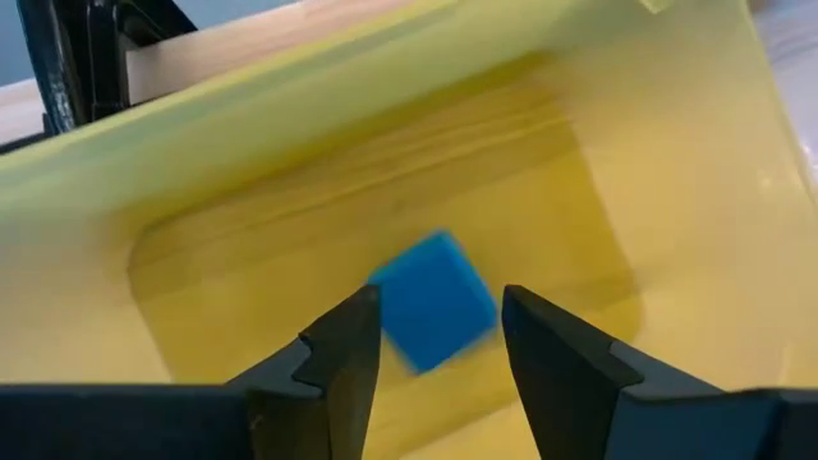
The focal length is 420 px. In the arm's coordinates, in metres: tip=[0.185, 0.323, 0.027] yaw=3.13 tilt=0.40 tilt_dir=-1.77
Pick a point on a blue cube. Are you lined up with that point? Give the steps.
Blue cube: pixel (433, 303)
Spot straight below the gripper: (447, 304)
Gap right in the picture ≈ -0.004 m
Gap up in the picture ≈ 0.000 m
Picture right, in the arm's axes = (cos(yaw), sin(yaw)) = (cos(3.13), sin(3.13)) = (-1.000, 0.012)
Picture up, in the arm's axes = (-sin(yaw), cos(yaw)) = (-0.012, -1.000)
Move = gap right × picture right + gap up × picture up = -0.004 × (-1.000, 0.012) + 0.000 × (-0.012, -1.000) = (0.004, 0.000) m
Target = tip + move = (0.185, 0.323) + (0.004, 0.000) = (0.189, 0.323) m
Length of the move = √(0.004² + 0.000²) = 0.004 m
Lined up (within 0.02 m)? 0.004 < 0.02, so yes
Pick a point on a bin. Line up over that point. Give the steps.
Bin: pixel (639, 153)
Spot straight below the gripper: (447, 304)
Gap right in the picture ≈ 0.078 m
Gap up in the picture ≈ 0.051 m
Picture right, in the arm's axes = (cos(yaw), sin(yaw)) = (cos(3.13), sin(3.13)) = (-1.000, 0.012)
Picture up, in the arm's axes = (-sin(yaw), cos(yaw)) = (-0.012, -1.000)
Move = gap right × picture right + gap up × picture up = 0.078 × (-1.000, 0.012) + 0.051 × (-0.012, -1.000) = (-0.079, -0.050) m
Target = tip + move = (0.185, 0.323) + (-0.079, -0.050) = (0.106, 0.273) m
Length of the move = √((-0.079)² + (-0.050)²) = 0.093 m
Lined up before moving (within 0.02 m)? 0.093 ≥ 0.02, so no
